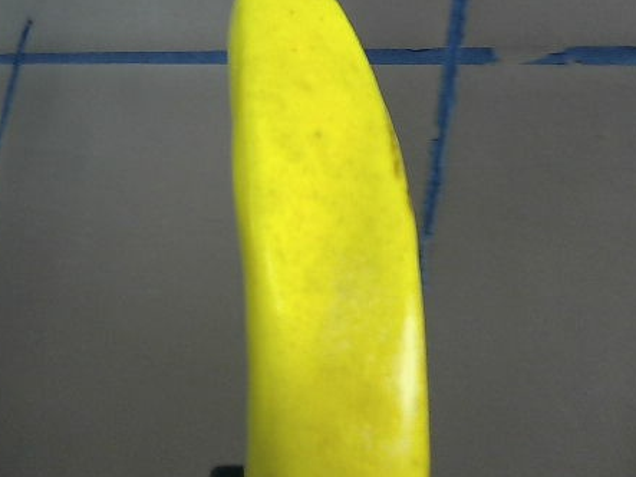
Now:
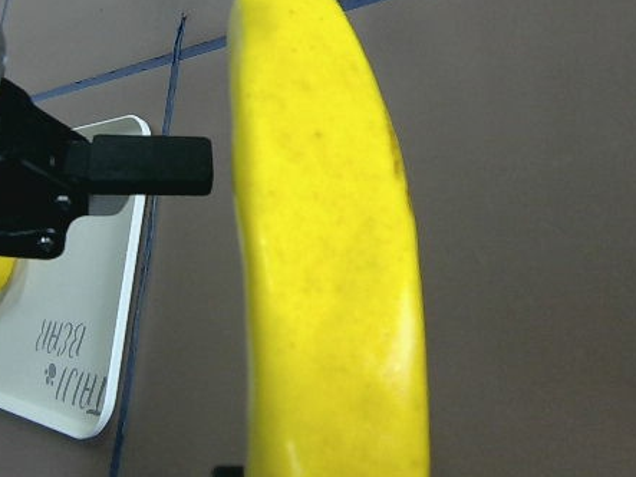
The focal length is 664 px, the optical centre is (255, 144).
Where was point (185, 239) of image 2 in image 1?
[6, 241]
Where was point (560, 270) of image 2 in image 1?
hidden
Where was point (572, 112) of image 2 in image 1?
hidden
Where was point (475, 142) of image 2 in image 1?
hidden
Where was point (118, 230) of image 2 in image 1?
out of view
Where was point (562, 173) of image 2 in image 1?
hidden
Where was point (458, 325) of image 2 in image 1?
[211, 363]
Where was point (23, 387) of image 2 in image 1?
out of view
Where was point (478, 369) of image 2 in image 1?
[219, 401]
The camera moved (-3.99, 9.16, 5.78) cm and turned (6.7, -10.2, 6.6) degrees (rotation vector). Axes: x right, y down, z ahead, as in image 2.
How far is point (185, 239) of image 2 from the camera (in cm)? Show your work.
Match in image 1: (6, 241)
Lens distortion: small
Without the rotation = (6, 241) rotated by (-6.7, 10.2, -6.6) degrees = (146, 336)
Parallax in y = 336 - 239 = 97 px
Pixels from centre = 336 - 144 = 192 px
Depth = (focal length * move down - pixels from centre * move ahead) / parallax = (664 * 9.16 - 192 * 5.78) / 97 = (6082.24 - 1109.76) / 97 = 4972.48 / 97 = 51.3 cm
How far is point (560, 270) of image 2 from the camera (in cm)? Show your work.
Match in image 1: hidden, so can't triangulate
Depth: about 31.1 cm
